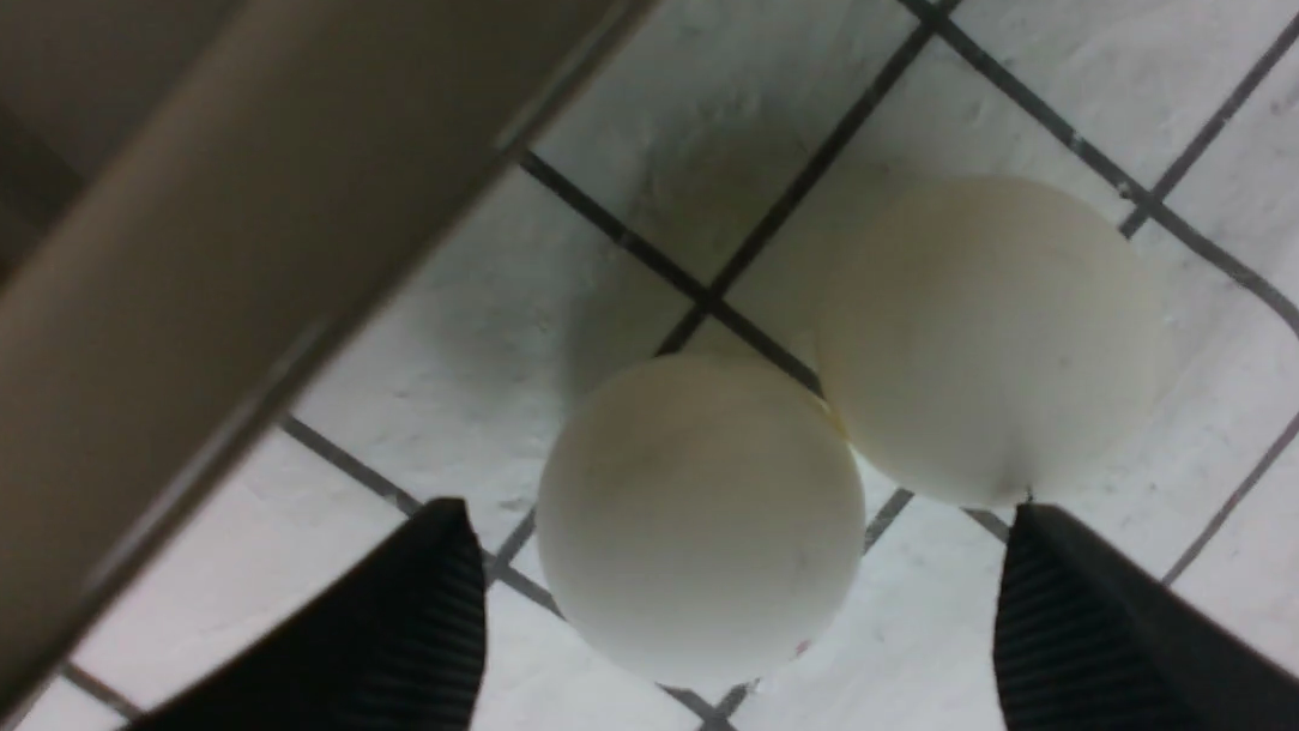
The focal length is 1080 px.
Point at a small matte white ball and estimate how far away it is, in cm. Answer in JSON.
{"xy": [991, 319], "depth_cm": 12.3}
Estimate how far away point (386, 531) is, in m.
0.15
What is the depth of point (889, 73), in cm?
14.7
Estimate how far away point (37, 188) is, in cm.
14.1
